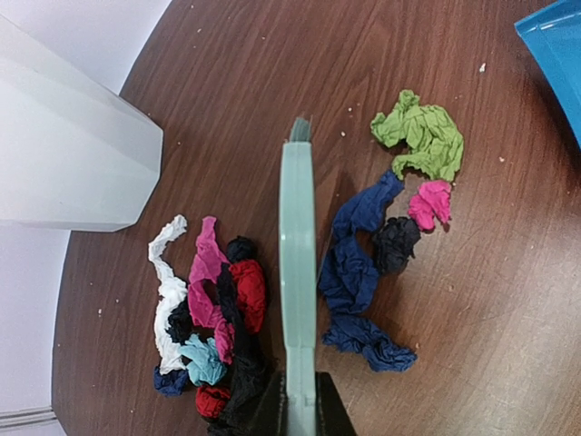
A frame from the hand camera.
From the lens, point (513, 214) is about 16.3 centimeters away.
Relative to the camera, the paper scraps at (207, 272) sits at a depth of 24.2 centimeters.
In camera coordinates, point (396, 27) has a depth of 21.9 centimeters.
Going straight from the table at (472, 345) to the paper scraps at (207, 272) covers 20.5 centimeters.
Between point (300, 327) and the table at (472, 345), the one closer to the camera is point (300, 327).
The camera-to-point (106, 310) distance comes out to 34.4 centimeters.
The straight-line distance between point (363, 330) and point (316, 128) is 15.8 centimeters.
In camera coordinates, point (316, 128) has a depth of 23.9 centimeters.
